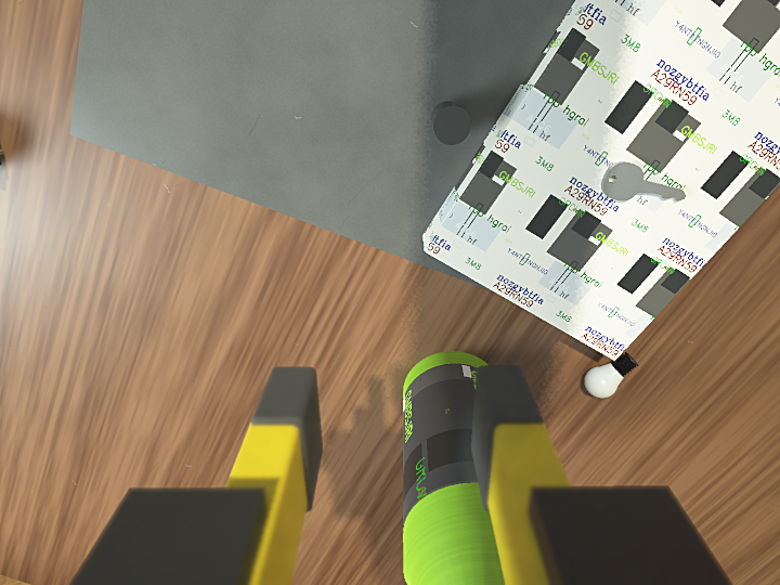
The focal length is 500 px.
The lateral move that lines the hand up with the bottle is 2.4 cm right.
The gripper's vertical error to the bottle, expressed in its own frame, is 10.8 cm down.
Relative to where the gripper currently aims, the spot at (436, 25) lies 2.0 cm right and 8.8 cm up.
The lateral offset of the book from the gripper fingertips is 10.0 cm right.
Relative to my fingers, the key is on my right.
The sideways correction needed to align the end effector with the bulb is 13.8 cm right.
To land the fingertips on the cap, translate the gripper 2.7 cm right, 4.4 cm up and 16.5 cm forward.
